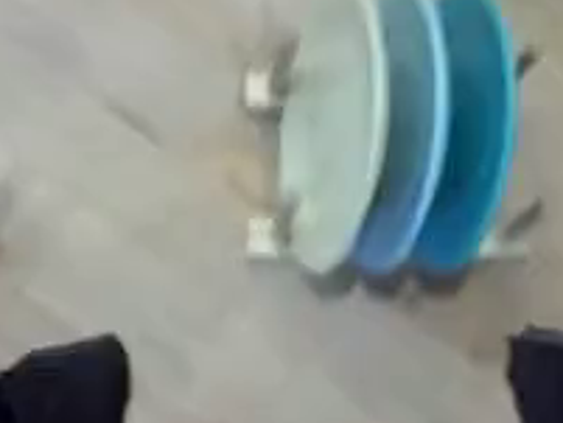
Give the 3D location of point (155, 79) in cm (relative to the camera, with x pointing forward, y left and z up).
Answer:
(46.9, 5.7, 5.9)

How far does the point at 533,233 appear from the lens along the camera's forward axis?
1.539 feet

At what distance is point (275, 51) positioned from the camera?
1.568ft

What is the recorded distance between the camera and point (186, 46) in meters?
0.47

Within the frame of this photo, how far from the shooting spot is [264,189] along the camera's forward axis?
1.512ft

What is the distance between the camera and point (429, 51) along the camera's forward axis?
1.192 ft

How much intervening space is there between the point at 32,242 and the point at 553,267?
0.23 m

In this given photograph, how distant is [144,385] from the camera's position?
43.3cm

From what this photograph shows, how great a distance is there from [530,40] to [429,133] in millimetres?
162

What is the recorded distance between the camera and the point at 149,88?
1.533 feet

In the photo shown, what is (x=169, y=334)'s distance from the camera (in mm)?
439

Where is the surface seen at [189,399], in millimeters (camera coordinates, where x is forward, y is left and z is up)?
(433, 39, -80)

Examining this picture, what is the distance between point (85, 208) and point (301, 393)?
0.405 ft

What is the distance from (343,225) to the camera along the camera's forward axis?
1.251ft

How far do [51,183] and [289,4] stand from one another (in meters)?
0.14

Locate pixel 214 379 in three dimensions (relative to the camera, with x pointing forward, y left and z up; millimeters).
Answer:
(436, 29, -72)
